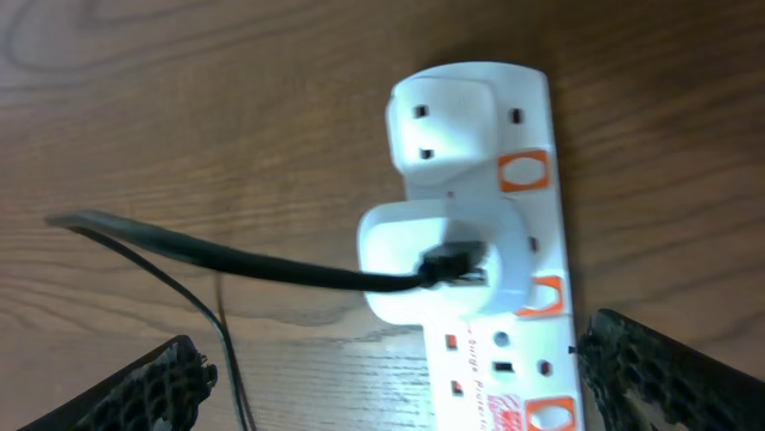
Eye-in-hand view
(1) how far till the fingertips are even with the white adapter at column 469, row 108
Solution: 0.100 m.
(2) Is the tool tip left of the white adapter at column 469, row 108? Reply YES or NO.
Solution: YES
